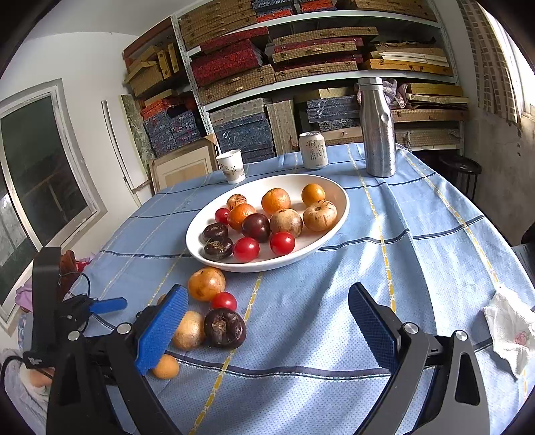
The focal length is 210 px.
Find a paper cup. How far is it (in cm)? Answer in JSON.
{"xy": [231, 166], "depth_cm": 53.7}
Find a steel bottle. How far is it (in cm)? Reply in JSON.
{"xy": [378, 128], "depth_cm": 33.4}
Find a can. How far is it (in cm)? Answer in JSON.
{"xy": [313, 150], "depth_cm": 46.6}
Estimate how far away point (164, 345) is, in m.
0.078
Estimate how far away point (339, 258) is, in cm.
23.6
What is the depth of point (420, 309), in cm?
14.2
